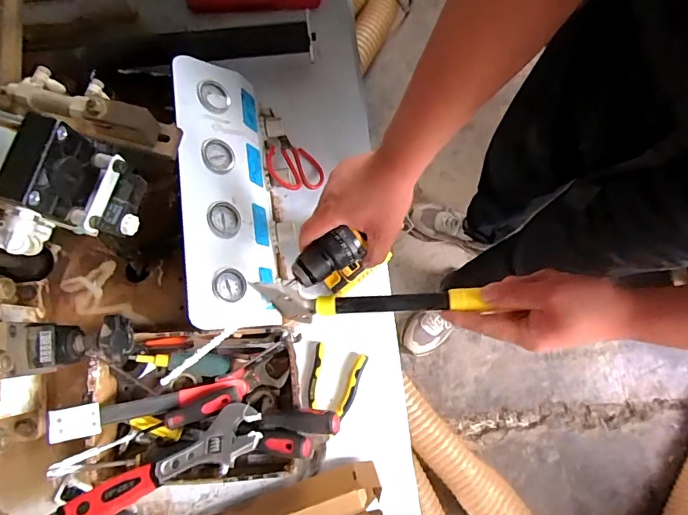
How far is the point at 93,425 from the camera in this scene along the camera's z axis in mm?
594

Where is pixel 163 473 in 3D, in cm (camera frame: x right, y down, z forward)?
(-23.5, 28.2, 57.2)

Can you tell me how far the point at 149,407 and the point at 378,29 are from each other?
4.085ft

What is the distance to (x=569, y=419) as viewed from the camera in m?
1.265

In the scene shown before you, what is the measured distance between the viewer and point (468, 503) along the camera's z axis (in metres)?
1.119

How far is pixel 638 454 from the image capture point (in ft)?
4.162

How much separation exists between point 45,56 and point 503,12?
71.9 cm

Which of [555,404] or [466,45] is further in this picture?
[555,404]

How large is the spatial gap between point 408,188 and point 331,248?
10.6 centimetres

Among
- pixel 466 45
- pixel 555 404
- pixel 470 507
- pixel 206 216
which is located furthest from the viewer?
pixel 555 404

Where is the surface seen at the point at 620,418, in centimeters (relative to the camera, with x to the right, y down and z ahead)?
(81.3, 47.3, 129.3)

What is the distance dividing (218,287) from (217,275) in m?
0.016

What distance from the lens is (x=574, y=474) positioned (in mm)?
1258

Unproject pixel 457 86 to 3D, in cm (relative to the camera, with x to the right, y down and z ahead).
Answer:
(9.7, -14.6, 37.5)

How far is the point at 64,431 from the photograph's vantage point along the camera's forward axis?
582 millimetres

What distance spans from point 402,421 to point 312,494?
175mm

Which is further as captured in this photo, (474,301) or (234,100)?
(234,100)

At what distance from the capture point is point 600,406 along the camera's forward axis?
50.67 inches

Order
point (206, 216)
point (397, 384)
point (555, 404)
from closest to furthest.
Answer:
point (206, 216), point (397, 384), point (555, 404)

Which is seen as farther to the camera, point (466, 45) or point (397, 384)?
point (397, 384)

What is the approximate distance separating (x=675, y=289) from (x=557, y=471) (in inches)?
42.91

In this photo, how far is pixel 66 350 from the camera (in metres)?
0.520

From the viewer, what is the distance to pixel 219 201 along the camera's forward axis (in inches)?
23.03
